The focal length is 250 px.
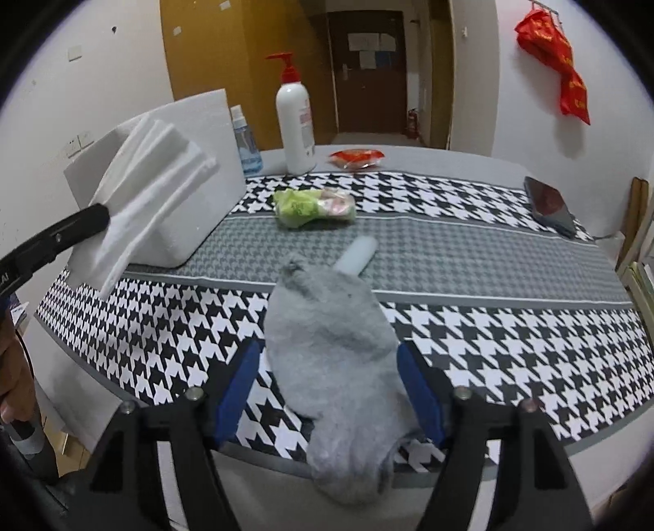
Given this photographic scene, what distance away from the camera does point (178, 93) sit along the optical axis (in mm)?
1054

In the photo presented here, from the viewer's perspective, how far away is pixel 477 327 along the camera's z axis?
15.4 centimetres

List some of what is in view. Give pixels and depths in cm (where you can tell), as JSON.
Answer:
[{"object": "box", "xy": [204, 131], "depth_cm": 22.2}, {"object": "grey sock", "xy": [331, 360], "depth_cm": 14.3}, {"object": "dark phone", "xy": [550, 204]}, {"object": "red packet", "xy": [358, 157], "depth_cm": 34.1}, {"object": "small spray bottle", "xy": [245, 143], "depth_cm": 36.8}, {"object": "green packet", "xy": [315, 206], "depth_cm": 23.6}]

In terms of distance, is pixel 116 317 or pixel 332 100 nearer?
pixel 116 317

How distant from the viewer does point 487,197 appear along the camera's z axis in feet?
0.934

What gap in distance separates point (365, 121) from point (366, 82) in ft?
2.111

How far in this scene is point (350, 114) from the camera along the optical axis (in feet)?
10.353

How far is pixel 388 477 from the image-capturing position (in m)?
0.092

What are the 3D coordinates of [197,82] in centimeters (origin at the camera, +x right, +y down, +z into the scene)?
(-78.5, -118.1, 100.5)

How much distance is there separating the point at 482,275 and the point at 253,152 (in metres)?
0.396

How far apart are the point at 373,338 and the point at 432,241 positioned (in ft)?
0.428

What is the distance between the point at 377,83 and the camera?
2.725 meters

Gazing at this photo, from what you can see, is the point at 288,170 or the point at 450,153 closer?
the point at 288,170

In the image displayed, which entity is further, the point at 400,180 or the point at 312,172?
the point at 312,172

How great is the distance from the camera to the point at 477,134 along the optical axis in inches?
43.39

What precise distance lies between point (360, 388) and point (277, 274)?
0.403 ft

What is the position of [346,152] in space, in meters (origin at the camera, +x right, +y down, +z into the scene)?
(0.030, -0.203, 0.369)

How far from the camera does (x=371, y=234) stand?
0.239 metres
